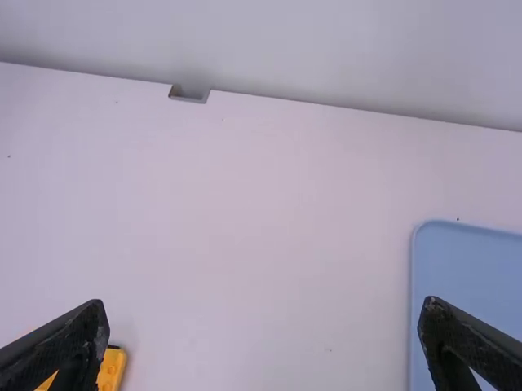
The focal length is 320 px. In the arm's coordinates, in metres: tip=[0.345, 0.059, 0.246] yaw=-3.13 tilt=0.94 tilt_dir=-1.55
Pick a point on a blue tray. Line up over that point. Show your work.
Blue tray: pixel (468, 265)
Where the gripper would land: (270, 352)
Offset right in the image ≈ 0.241 m
Offset up in the image ≈ 0.092 m
Image right, in the arm's axes = (cos(yaw), sin(yaw)) = (cos(-3.13), sin(-3.13)) = (-1.000, -0.012)
Image up, in the arm's axes = (-sin(yaw), cos(yaw)) = (0.012, -1.000)
Move = offset right · image right + offset up · image up = 0.241 · (-1.000, -0.012) + 0.092 · (0.012, -1.000) = (-0.240, -0.095) m
New position = tip + move = (0.345, 0.059) + (-0.240, -0.095) = (0.105, -0.036) m
Distance to move = √((-0.240)² + (-0.095)²) = 0.258 m
Already lined up (within 0.02 m)? 0.258 ≥ 0.02, so no
